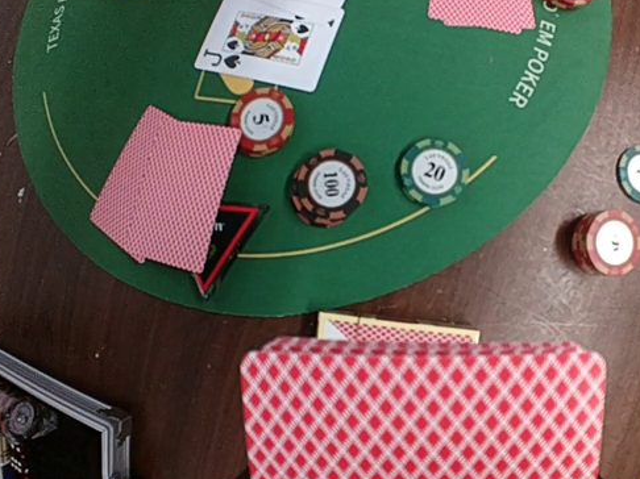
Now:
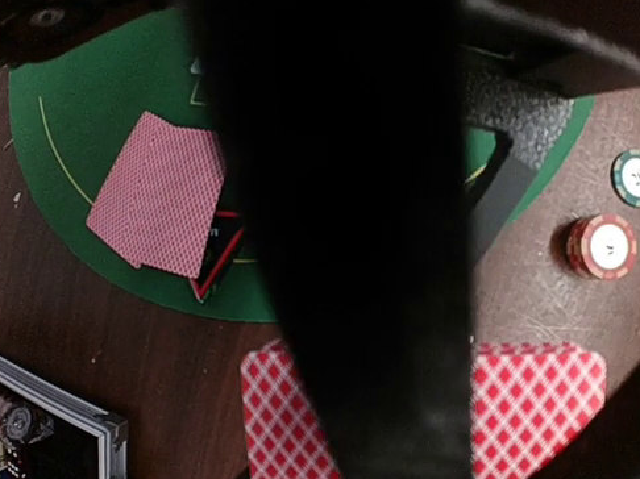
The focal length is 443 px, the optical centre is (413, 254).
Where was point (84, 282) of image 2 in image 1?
[88, 277]
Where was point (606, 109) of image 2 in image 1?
[612, 106]
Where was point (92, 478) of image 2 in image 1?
[95, 473]
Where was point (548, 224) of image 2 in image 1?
[553, 220]
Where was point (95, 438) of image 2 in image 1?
[98, 433]
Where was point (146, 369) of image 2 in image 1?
[150, 364]
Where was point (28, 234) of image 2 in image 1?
[32, 229]
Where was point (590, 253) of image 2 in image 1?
[596, 249]
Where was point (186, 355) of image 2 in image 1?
[190, 350]
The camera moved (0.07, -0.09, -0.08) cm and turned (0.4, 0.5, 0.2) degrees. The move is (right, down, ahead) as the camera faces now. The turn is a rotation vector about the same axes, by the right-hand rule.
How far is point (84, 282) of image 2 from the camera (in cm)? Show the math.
In image 1: (88, 277)
Lens distortion: too large to triangulate
Depth ≈ 24.8 cm
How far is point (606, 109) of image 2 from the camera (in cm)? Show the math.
In image 1: (612, 106)
Lens distortion: too large to triangulate
Depth ≈ 27.4 cm
